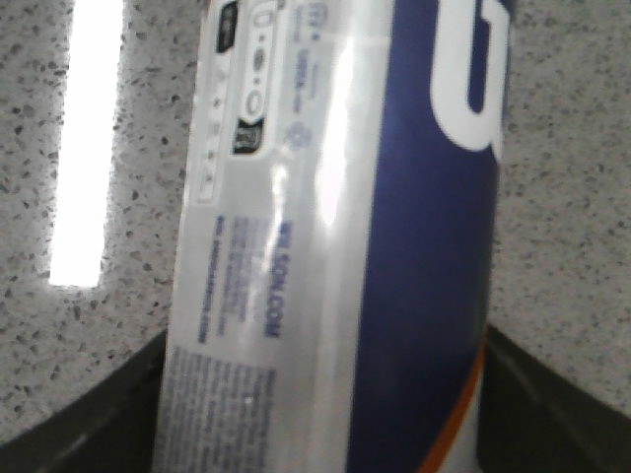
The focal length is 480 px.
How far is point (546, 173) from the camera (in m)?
0.17
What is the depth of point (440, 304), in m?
0.08
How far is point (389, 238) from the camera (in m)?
0.07
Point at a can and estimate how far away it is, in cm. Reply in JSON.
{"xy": [325, 347], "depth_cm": 7.3}
